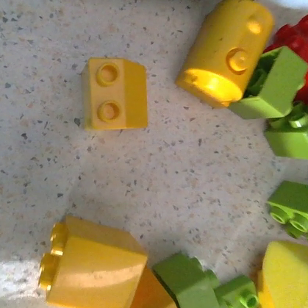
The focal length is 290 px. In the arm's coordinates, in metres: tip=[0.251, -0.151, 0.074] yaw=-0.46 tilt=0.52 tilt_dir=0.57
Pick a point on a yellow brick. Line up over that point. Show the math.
Yellow brick: pixel (95, 269)
Where the gripper would land: (93, 208)
Error right in the image ≈ -0.005 m
Error up in the image ≈ -0.019 m
Image right, in the arm's axes = (cos(yaw), sin(yaw)) = (cos(-0.46), sin(-0.46)) = (0.896, -0.444)
Image up, in the arm's axes = (-sin(yaw), cos(yaw)) = (0.444, 0.896)
Move = error right × image right + error up × image up = -0.005 × (0.896, -0.444) + (-0.019) × (0.444, 0.896) = (-0.013, -0.015) m
Goal = tip + move = (0.251, -0.151) + (-0.013, -0.015) = (0.238, -0.166) m
Length of the move = √((-0.013)² + (-0.015)²) = 0.01985 m
Already lined up (within 0.02 m)? 0.01985 < 0.02, so yes
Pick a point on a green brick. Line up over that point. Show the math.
Green brick: pixel (204, 291)
Where the gripper would land: (93, 208)
Error right in the image ≈ 0.051 m
Error up in the image ≈ -0.037 m
Image right, in the arm's axes = (cos(yaw), sin(yaw)) = (cos(-0.46), sin(-0.46)) = (0.896, -0.444)
Image up, in the arm's axes = (-sin(yaw), cos(yaw)) = (0.444, 0.896)
Move = error right × image right + error up × image up = 0.051 × (0.896, -0.444) + (-0.037) × (0.444, 0.896) = (0.029, -0.056) m
Goal = tip + move = (0.251, -0.151) + (0.029, -0.056) = (0.280, -0.207) m
Length of the move = √(0.029² + (-0.056)²) = 0.063 m
Already lined up (within 0.02 m)? 0.063 ≥ 0.02, so no
